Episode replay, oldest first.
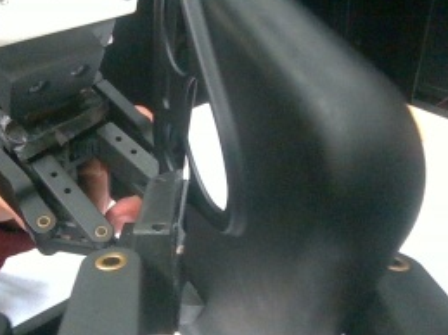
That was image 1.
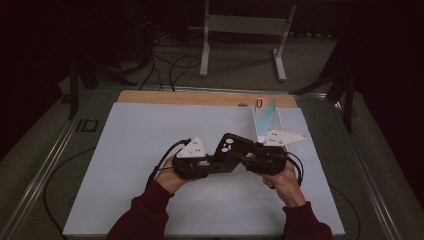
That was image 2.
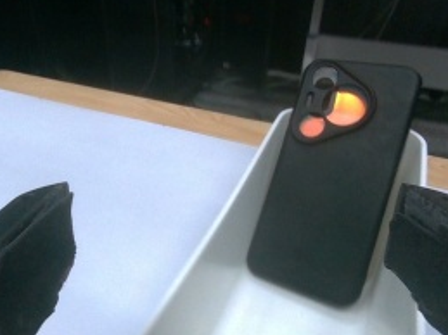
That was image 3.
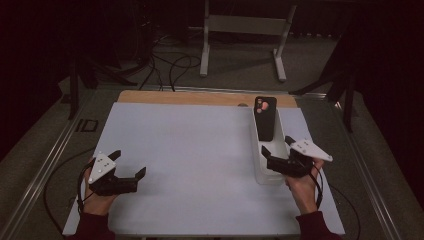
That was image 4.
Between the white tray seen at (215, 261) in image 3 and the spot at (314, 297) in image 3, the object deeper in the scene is the spot at (314, 297) in image 3.
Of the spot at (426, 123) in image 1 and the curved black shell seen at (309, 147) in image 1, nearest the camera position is the curved black shell seen at (309, 147) in image 1.
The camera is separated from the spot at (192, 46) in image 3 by 1.840 metres.
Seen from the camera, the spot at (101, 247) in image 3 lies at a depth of 0.290 metres.
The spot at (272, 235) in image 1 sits 0.068 metres from the camera.
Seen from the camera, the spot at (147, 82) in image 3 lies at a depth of 1.584 metres.
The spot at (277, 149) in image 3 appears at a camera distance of 0.275 metres.
